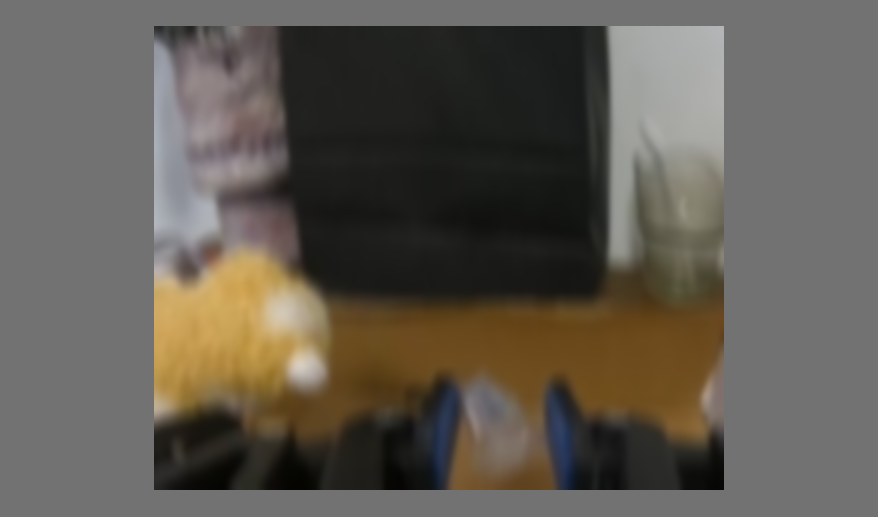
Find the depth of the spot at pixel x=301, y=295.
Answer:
186 millimeters
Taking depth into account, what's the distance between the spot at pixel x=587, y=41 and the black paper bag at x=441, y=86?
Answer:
110 millimeters
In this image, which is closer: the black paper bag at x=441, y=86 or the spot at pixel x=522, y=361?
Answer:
the spot at pixel x=522, y=361
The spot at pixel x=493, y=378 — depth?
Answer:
315 millimeters
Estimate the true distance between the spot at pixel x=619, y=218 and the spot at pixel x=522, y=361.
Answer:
220 millimeters
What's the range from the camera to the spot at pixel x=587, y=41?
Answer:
314 millimeters
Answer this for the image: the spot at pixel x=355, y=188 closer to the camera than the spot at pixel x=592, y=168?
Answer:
no
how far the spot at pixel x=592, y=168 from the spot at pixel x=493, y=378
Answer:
150 millimeters
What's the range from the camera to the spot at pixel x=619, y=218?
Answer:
467 millimeters
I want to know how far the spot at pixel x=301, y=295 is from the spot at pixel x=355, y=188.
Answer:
259 millimeters
